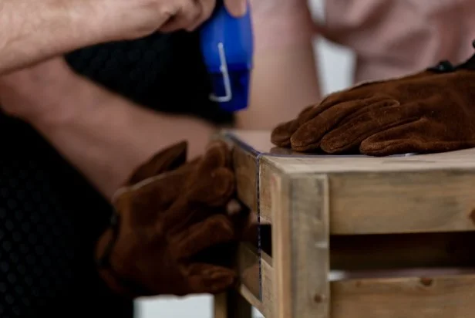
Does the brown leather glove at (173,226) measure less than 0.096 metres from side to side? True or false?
False
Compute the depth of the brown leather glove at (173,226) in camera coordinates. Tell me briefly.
1.29 metres, roughly.
